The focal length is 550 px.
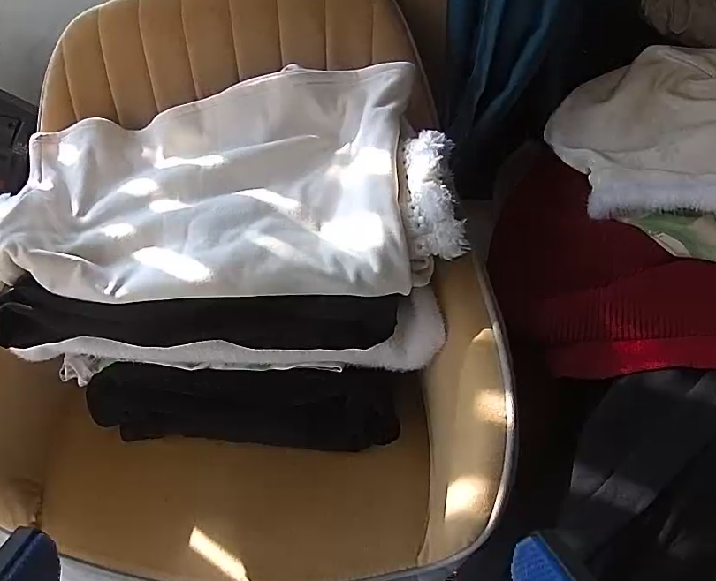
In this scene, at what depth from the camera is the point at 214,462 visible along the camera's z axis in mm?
503

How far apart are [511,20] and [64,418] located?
0.63m

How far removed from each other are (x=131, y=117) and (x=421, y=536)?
52.4cm

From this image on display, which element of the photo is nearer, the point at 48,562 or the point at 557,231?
the point at 48,562

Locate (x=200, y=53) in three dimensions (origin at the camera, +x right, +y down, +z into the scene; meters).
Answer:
(-0.157, -0.257, 0.521)

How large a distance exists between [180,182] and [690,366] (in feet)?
1.52

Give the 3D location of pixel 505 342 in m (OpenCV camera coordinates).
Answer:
(0.114, 0.037, 0.407)

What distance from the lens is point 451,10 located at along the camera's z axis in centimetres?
54.8

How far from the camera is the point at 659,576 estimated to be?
32.2cm

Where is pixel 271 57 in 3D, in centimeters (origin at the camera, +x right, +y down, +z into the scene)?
(-8.1, -24.4, 52.3)

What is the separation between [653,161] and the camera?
1.542 ft

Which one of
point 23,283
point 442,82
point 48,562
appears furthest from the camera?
point 442,82

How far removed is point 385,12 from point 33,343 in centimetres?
46.6

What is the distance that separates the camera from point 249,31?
20.22 inches

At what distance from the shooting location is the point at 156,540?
1.469ft

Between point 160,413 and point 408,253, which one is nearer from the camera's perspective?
point 408,253

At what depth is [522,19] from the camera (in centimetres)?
46.3

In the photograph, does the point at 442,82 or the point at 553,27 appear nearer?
the point at 553,27

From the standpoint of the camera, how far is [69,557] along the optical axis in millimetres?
435

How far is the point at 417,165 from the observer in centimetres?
41.7

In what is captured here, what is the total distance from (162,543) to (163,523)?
2.1 centimetres

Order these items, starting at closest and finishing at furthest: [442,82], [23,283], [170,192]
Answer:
[23,283], [170,192], [442,82]

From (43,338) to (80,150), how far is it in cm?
20.5
